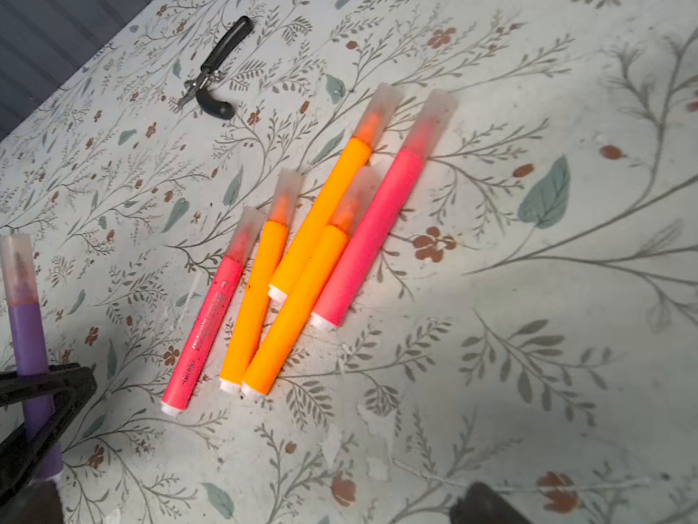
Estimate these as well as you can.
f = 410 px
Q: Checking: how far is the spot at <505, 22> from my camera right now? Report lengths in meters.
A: 0.247
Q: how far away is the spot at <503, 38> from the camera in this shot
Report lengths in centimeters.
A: 24.4
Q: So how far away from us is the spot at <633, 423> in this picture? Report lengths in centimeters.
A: 16.1
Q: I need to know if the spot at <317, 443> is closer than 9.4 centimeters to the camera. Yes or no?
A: no
